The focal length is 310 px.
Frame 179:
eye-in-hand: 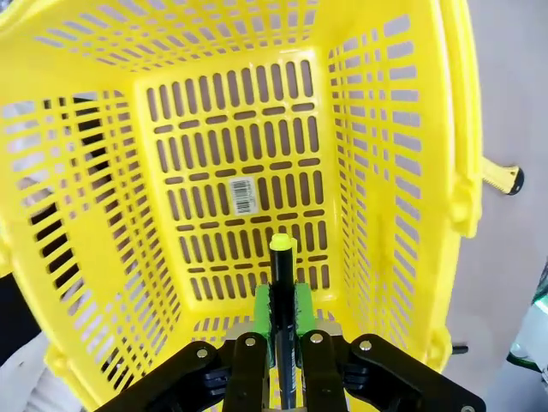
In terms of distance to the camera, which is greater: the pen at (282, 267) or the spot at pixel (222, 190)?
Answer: the spot at pixel (222, 190)
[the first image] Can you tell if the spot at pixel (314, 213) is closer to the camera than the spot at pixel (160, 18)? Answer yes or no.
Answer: no
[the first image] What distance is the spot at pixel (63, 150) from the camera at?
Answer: 186 mm
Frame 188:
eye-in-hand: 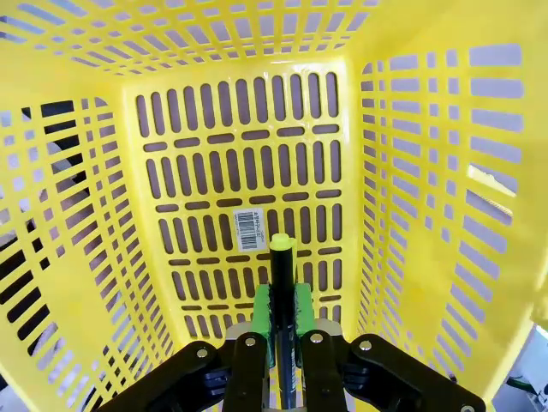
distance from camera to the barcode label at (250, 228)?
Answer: 263 mm
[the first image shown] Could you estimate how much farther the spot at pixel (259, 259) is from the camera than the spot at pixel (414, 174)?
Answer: 192 mm
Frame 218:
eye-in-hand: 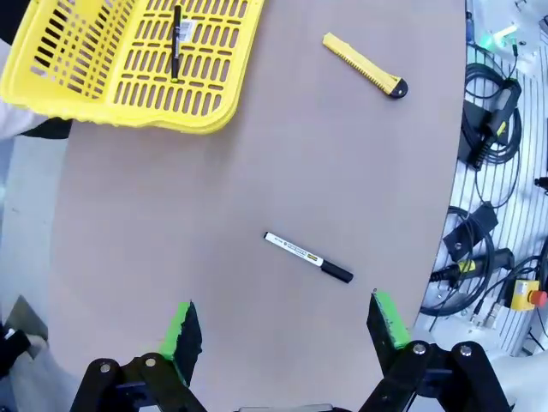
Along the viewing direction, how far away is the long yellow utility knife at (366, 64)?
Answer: 399 mm
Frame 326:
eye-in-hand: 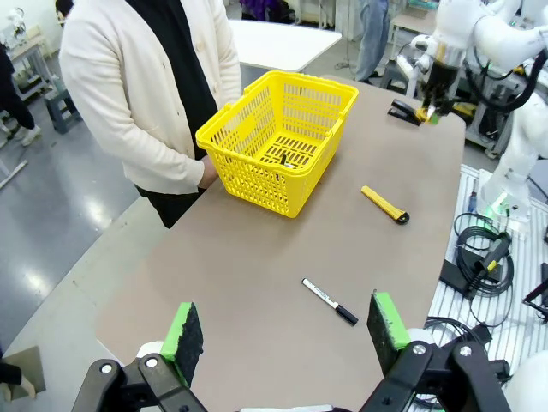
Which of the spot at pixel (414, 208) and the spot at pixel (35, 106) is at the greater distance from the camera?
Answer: the spot at pixel (35, 106)
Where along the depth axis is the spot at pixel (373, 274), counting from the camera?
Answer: 617 mm
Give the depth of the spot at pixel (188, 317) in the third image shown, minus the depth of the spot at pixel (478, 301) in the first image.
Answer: -236 mm
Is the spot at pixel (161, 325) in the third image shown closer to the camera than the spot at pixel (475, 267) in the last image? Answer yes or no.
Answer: yes
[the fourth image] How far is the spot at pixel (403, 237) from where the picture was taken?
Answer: 667 mm
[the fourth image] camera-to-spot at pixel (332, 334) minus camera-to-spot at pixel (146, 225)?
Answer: -1319 mm
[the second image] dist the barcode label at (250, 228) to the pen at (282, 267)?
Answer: 125 mm
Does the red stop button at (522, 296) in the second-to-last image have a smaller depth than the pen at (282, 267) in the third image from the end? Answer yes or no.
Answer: no
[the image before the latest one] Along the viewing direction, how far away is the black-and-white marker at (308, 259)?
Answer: 416 mm
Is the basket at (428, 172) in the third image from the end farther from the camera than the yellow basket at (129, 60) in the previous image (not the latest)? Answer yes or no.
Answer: no
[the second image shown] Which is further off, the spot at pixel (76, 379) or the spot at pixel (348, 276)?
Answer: the spot at pixel (348, 276)
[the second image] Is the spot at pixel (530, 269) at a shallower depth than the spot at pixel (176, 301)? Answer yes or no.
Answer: yes
